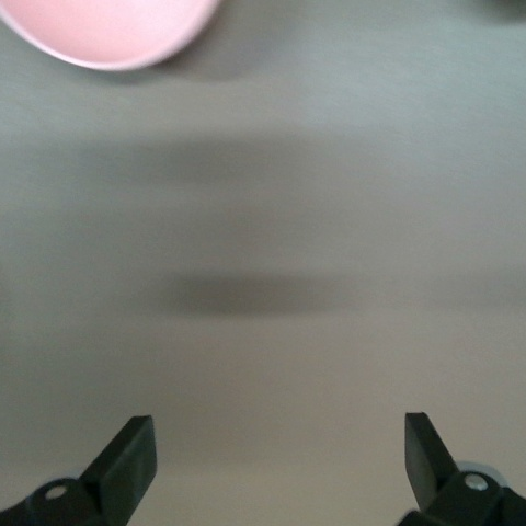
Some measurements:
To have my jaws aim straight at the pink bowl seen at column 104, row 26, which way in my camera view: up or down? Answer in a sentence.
Going by the hand-eye camera, the hand must shift toward the pink bowl seen at column 104, row 26 up.

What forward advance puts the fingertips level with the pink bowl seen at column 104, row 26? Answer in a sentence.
The gripper's remaining advance to be level with the pink bowl seen at column 104, row 26 is 119 millimetres.

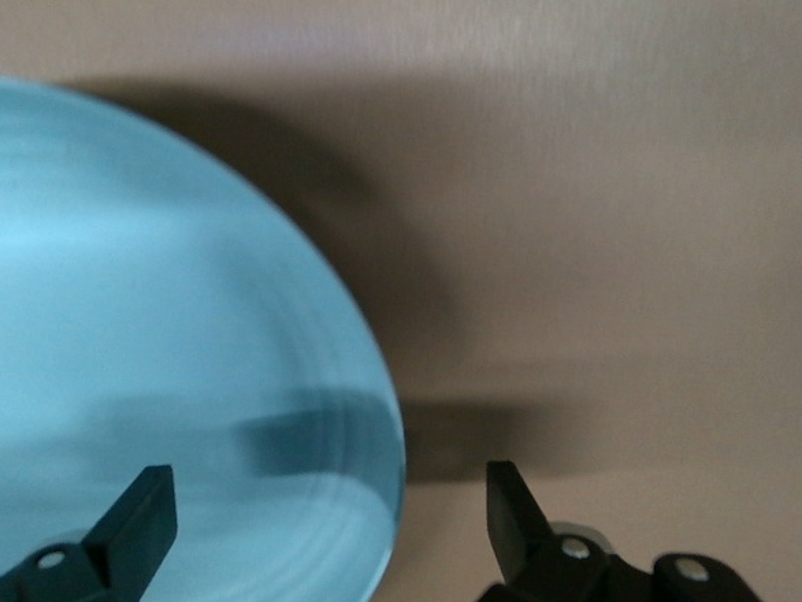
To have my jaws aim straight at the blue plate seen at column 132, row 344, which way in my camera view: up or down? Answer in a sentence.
Going by the hand-eye camera, the hand must shift toward the blue plate seen at column 132, row 344 up.

